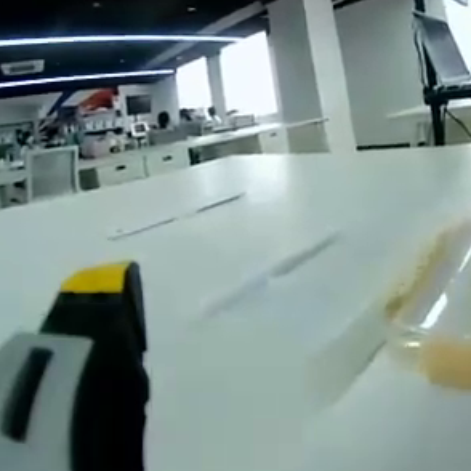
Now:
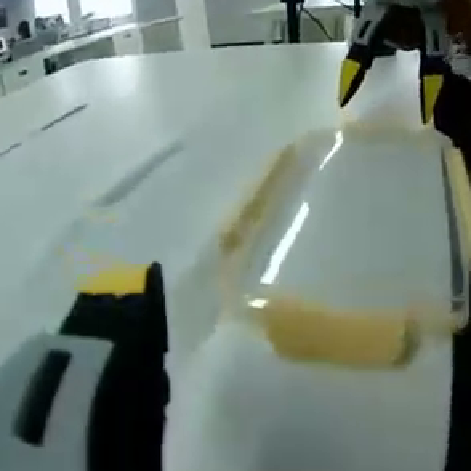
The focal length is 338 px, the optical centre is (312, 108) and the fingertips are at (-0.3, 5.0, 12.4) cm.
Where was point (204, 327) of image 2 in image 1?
[362, 364]
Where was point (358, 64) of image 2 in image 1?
out of view
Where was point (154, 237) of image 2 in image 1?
[320, 301]
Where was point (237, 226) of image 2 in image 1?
[399, 294]
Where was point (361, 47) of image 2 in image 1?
out of view
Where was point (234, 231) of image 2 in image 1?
[396, 298]
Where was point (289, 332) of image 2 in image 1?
[441, 365]
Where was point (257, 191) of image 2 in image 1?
[415, 269]
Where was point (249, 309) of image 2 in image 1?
[404, 349]
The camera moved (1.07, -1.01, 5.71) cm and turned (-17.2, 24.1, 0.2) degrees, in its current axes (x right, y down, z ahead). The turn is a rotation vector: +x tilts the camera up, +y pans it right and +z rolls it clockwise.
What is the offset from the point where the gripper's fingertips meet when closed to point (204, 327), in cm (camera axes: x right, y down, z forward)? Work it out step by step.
Same point in image 1: (362, 364)
Lens distortion: too large to triangulate
Depth ~ 14.2 cm
Right of the camera ~ -5.6 cm
Down from the camera ~ 11.4 cm
From the fingertips = (right, down, depth) - fingertips = (-5.6, 11.4, 14.2) - (-0.3, 5.0, 12.4) = (-5.3, 6.4, 1.8) cm
Is that point where the fingertips would close? no
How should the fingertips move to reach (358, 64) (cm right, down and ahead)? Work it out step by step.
Same point in image 1: out of view, so can't triangulate
Depth ~ 34.7 cm
Right of the camera = (x - centre x) * depth / focal length = (358 - 312) * 34.7 / 338 = 4.7 cm
Down from the camera = (y - centre y) * depth / focal length = (64 - 108) * 34.7 / 338 = -4.5 cm
From the fingertips = (right, down, depth) - fingertips = (4.7, -4.5, 34.7) - (-0.3, 5.0, 12.4) = (5.0, -9.5, 22.3) cm
Is that point where the fingertips would close? no
